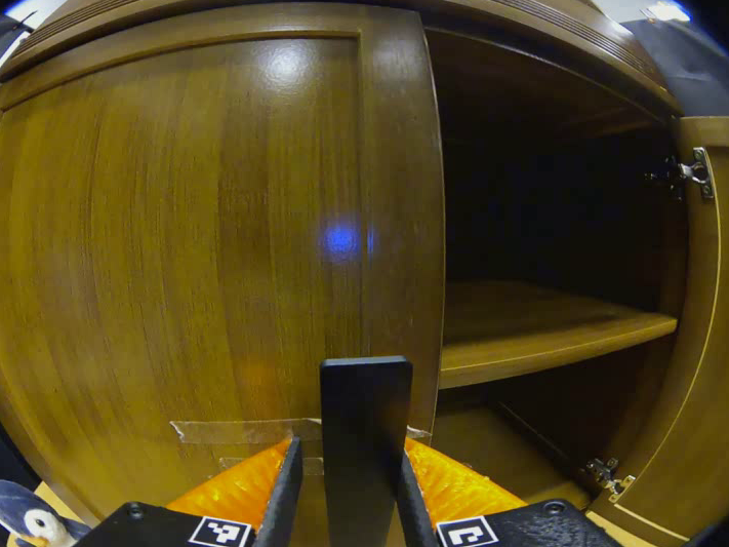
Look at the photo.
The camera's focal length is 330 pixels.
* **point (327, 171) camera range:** 12 centimetres
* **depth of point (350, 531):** 10 centimetres
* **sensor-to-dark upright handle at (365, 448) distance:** 10 centimetres
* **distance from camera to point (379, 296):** 13 centimetres
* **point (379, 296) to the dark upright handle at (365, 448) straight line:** 7 centimetres
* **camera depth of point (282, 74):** 10 centimetres
